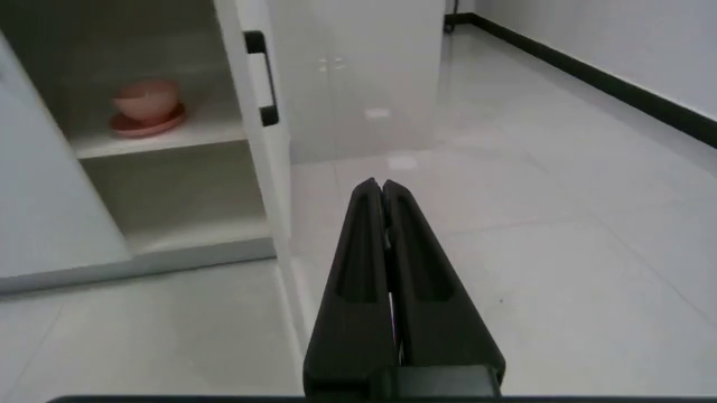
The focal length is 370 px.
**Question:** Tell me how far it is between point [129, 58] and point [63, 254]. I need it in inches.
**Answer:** It comes to 23.7 inches.

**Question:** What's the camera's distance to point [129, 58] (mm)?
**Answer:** It's 1086 millimeters away.

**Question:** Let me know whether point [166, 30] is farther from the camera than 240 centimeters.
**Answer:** No

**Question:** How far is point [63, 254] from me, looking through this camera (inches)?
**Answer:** Looks like 35.1 inches.

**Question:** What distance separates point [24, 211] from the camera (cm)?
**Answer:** Estimated at 80.2 centimeters.

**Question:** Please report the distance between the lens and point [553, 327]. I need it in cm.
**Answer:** 78.2 centimeters or so.

